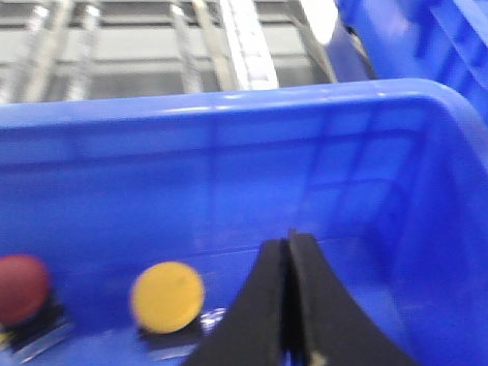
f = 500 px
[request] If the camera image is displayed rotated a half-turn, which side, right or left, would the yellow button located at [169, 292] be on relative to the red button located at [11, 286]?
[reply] left
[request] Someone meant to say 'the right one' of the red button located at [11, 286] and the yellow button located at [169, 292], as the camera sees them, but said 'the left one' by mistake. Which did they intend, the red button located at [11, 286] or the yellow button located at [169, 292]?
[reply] the yellow button
